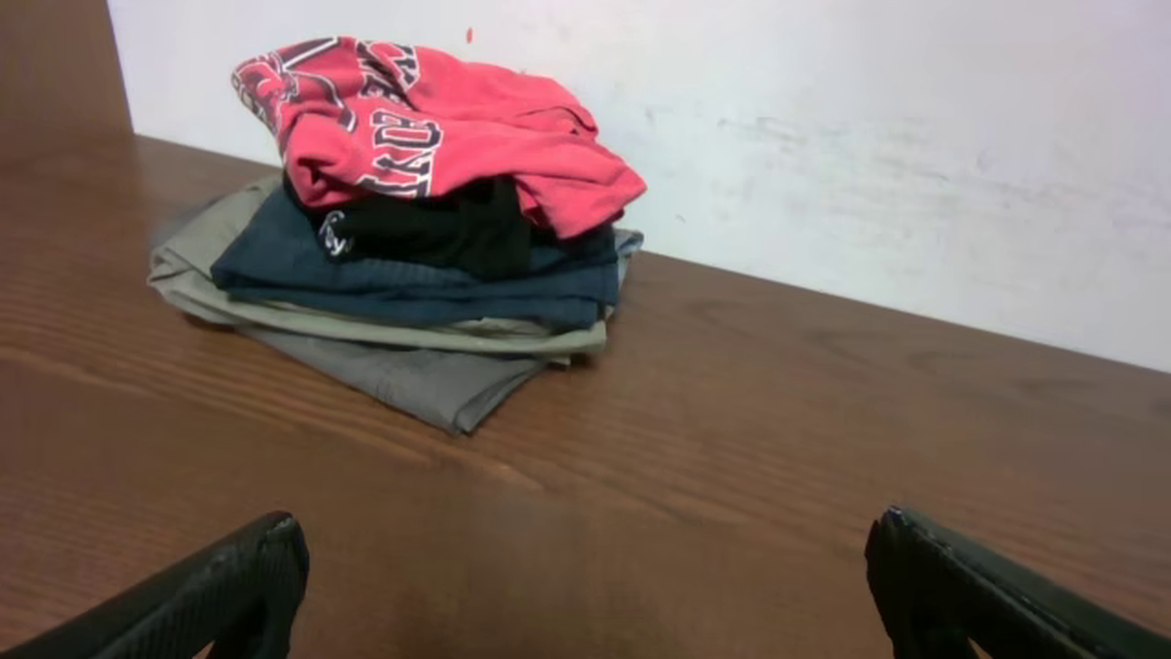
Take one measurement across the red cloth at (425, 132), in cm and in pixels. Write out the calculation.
Actual size ≈ 21.9 cm
Opposite edges: (254, 112), (616, 156)
Size in the image = √((616 - 254)² + (156 - 112)²) = 365 px
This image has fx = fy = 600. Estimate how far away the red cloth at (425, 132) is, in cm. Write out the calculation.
Depth = focal length × actual size / size in the image = 600 × 21.9 / 365 = 36.0 cm
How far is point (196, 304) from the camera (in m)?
0.35
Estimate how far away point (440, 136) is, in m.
0.36
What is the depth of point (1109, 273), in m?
0.56
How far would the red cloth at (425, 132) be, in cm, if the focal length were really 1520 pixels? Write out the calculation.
Depth = focal length × actual size / size in the image = 1520 × 21.9 / 365 = 91.2 cm
